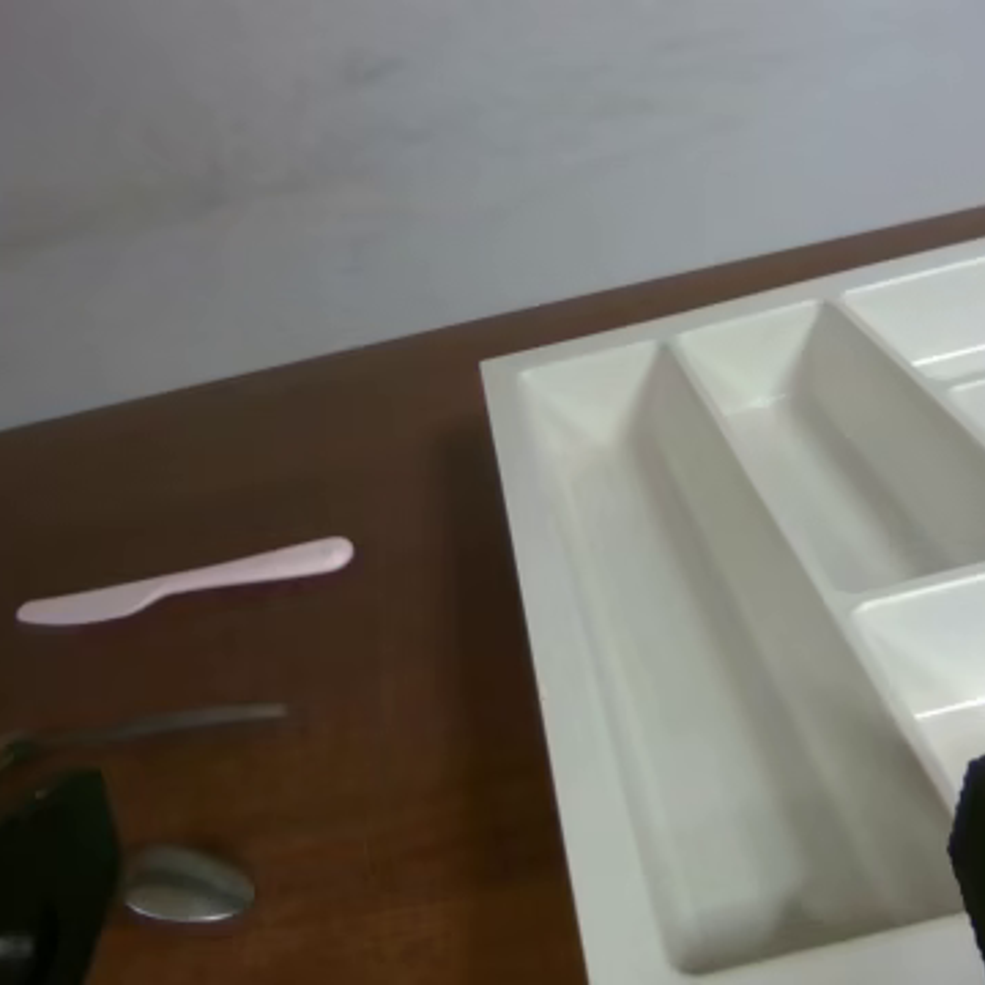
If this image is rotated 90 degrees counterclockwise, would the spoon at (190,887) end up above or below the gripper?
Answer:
below
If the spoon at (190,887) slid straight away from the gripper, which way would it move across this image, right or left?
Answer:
left
